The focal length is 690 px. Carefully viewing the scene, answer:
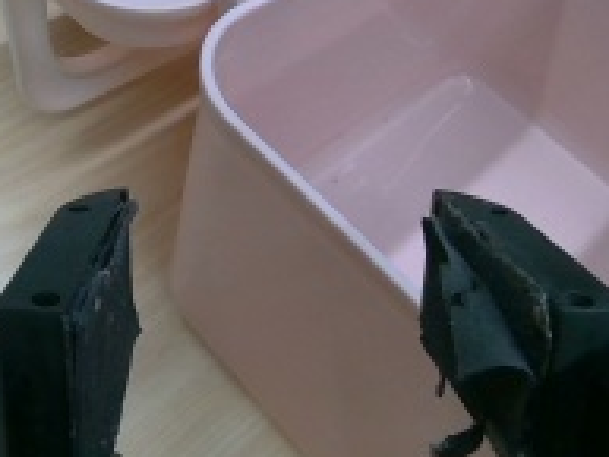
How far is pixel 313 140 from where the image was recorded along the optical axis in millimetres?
290

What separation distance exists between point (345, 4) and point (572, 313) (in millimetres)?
156

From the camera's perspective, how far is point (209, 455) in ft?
0.779

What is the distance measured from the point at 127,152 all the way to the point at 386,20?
4.74 inches

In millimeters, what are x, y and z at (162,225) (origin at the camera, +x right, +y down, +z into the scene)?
(-58, -1, 276)

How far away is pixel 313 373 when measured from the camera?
0.641 feet

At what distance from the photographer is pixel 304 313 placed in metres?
0.178

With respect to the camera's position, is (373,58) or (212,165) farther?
(373,58)

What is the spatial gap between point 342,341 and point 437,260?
0.244ft

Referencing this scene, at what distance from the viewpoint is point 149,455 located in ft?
0.761

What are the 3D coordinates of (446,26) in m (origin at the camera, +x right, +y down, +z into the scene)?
(0.060, -0.087, 0.300)

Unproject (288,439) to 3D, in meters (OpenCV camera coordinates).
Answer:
(-0.006, 0.075, 0.247)

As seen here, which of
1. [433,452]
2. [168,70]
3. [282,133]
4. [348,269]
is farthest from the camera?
[168,70]

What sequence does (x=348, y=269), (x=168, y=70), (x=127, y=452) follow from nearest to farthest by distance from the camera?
(x=348, y=269)
(x=127, y=452)
(x=168, y=70)

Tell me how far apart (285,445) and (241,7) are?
0.154 m

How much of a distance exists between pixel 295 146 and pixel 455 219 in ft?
0.595

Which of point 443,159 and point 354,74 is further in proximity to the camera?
point 443,159

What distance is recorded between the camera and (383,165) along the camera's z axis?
0.318 meters

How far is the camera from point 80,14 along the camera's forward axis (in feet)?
0.602

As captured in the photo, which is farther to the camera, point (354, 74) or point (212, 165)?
point (354, 74)

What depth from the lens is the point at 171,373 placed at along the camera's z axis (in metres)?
0.247

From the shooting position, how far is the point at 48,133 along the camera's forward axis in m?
0.282

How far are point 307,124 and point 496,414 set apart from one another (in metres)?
0.197
